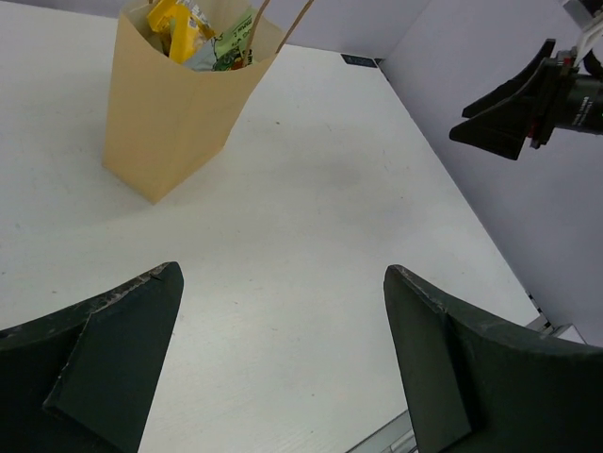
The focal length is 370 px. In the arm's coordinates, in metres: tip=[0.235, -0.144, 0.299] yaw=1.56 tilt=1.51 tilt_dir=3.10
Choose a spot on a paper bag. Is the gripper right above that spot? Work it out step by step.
Paper bag: at (172, 115)
Where the gripper would land: (155, 398)
Gap right in the image ~ -0.059 m (measured in the arm's xy plane; from this camera angle, the point appears right of the landing spot)
Gap up in the image ~ 0.211 m
Image right, in the arm's axes = (cos(yaw), sin(yaw)) = (cos(1.56), sin(1.56)) = (0.011, 1.000)
Image up, in the arm's axes = (-sin(yaw), cos(yaw)) = (-1.000, 0.011)
Move = gap right * image right + gap up * image up = -0.059 * (0.011, 1.000) + 0.211 * (-1.000, 0.011) = (-0.212, -0.057) m
Target = tip + move = (0.235, -0.144) + (-0.212, -0.057) = (0.023, -0.201) m
Distance to move = sqrt((-0.212)**2 + (-0.057)**2) = 0.220 m
Lined up (within 0.02 m)? 0.220 >= 0.02, so no
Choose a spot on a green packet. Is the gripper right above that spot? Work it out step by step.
Green packet: at (220, 54)
Where the gripper would land: (155, 398)
Gap right in the image ~ -0.037 m (measured in the arm's xy plane; from this camera angle, the point appears right of the landing spot)
Gap up in the image ~ 0.238 m
Image right, in the arm's axes = (cos(yaw), sin(yaw)) = (cos(1.56), sin(1.56)) = (0.011, 1.000)
Image up, in the arm's axes = (-sin(yaw), cos(yaw)) = (-1.000, 0.011)
Move = gap right * image right + gap up * image up = -0.037 * (0.011, 1.000) + 0.238 * (-1.000, 0.011) = (-0.238, -0.034) m
Target = tip + move = (0.235, -0.144) + (-0.238, -0.034) = (-0.003, -0.178) m
Distance to move = sqrt((-0.238)**2 + (-0.034)**2) = 0.240 m
Lined up (within 0.02 m)? 0.240 >= 0.02, so no
